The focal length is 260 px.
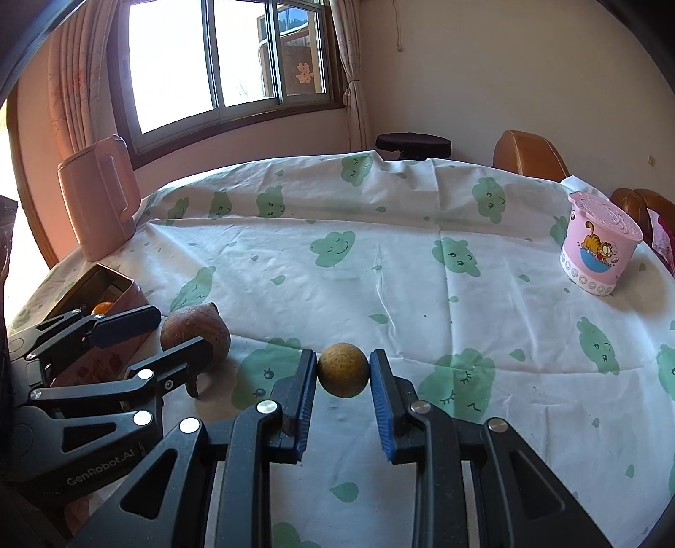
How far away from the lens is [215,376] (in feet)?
0.514

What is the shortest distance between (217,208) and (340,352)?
1.121 feet

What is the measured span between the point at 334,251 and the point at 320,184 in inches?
4.60

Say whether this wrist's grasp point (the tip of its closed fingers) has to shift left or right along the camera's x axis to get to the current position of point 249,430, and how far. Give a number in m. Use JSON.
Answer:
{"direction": "left", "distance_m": 0.027}

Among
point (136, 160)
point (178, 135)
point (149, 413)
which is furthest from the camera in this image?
point (178, 135)

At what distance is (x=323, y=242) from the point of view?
10.67 inches

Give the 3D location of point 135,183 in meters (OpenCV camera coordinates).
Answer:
(-0.361, -0.188, 0.319)

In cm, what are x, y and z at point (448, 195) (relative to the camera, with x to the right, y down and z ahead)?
(12.9, -11.3, 27.5)

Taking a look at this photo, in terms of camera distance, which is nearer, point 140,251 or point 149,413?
point 149,413

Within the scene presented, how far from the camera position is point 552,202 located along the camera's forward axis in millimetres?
244

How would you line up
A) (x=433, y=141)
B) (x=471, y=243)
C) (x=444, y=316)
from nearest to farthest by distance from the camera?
(x=444, y=316) → (x=471, y=243) → (x=433, y=141)

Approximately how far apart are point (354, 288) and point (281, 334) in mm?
69

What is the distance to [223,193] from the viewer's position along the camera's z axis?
0.348m

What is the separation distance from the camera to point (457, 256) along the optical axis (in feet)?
0.767

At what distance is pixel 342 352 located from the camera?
11.5 cm

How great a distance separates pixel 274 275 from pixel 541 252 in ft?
0.983

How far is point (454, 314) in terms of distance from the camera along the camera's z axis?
0.588ft

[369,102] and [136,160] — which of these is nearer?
[136,160]

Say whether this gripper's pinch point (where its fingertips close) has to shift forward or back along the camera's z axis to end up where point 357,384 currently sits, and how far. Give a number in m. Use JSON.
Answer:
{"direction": "back", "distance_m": 0.019}

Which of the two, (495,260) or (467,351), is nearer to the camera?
(467,351)

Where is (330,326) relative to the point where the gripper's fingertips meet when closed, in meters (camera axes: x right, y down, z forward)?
(-0.008, -0.011, 0.054)

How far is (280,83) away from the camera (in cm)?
131.3

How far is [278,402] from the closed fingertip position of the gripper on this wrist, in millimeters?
52

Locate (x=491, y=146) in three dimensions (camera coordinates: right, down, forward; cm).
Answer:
(128.4, -122.9, 168.1)

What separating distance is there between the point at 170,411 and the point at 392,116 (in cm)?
252.8

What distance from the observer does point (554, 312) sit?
0.169 metres

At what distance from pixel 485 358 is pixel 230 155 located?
1.506 m
